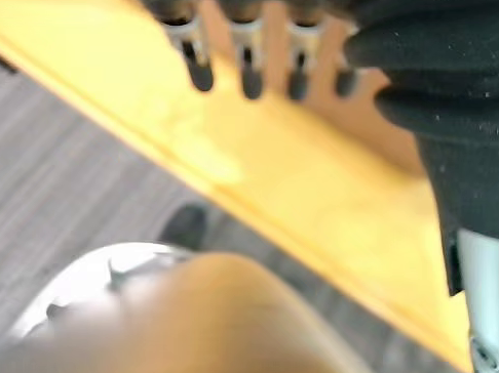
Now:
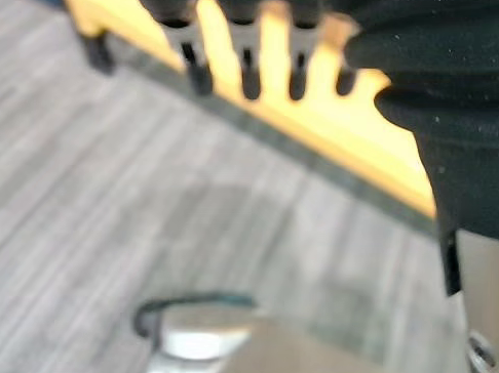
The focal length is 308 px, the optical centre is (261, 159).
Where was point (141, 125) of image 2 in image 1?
[34, 133]
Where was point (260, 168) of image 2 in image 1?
[171, 192]
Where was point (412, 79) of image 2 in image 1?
on the gripper
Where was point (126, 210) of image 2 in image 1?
[4, 234]
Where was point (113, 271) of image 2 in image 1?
out of view
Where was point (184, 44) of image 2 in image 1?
on the gripper
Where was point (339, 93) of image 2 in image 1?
on the gripper
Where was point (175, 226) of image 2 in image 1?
[58, 256]
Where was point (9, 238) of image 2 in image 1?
out of view
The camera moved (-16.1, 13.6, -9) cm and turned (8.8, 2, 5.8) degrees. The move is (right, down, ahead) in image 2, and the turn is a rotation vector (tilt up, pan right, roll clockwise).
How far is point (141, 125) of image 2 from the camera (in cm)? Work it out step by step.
Same point in image 1: (34, 133)
Lens distortion: small
Without the rotation = (34, 133) rotated by (-8.8, -2, -5.8) degrees = (17, 205)
Parallax in x = 17 - 141 = -124 px
Pixels from centre = 17 - 261 = -244 px
Depth = (focal length * move right - pixels from centre * move ahead) / parallax = (308 * (-16.1) - (-244) * (-9)) / (-124) = (-4958.8 - 2196) / (-124) = -7154.8 / (-124) = 57.7 cm
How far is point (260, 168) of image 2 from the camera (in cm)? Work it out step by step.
Same point in image 1: (171, 192)
Lens distortion: small
Without the rotation = (171, 192) rotated by (-8.8, -2, -5.8) degrees = (163, 252)
Parallax in x = 163 - 260 = -97 px
Pixels from centre = 163 - 261 = -98 px
Depth = (focal length * move right - pixels from centre * move ahead) / parallax = (308 * (-16.1) - (-98) * (-9)) / (-97) = (-4958.8 - 882) / (-97) = -5840.8 / (-97) = 60.2 cm
